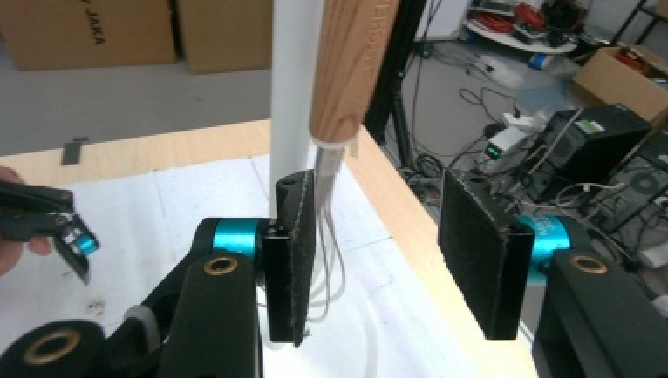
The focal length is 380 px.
Which one is closer to the lens, point (550,112) or the cardboard box at pixel (77,21), in this image? Use a full sentence.
Weighing point (550,112) against the cardboard box at pixel (77,21) for camera distance, the nearer is the cardboard box at pixel (77,21).

Give me the direct distance from point (449,157) to point (571,84). Measure in m. A rough figure will do. Use a full sentence.
The distance separating point (449,157) and point (571,84) is roughly 1.3 meters.

Compare the depth of point (571,84) and point (449,157); which is closer to the camera? Use a full sentence.
When point (571,84) and point (449,157) are compared by distance to the camera, the closer is point (449,157).

Give the depth of point (543,28) relative to the camera. Measure in m. A rough figure will do. Use a full sentence.
The photo places point (543,28) at a depth of 2.3 meters.

In the actual world, the cardboard box at pixel (77,21) is how far from point (543,28) in m? A rough figure will do. Use a full sentence.
The estimated distance from point (543,28) to the cardboard box at pixel (77,21) is 2.5 meters.

Can you tell how much farther the camera is from point (339,279) than from point (281,61) in m? A rough figure will do. Use a full sentence.
The depth of point (339,279) exceeds that of point (281,61) by 0.3 meters.

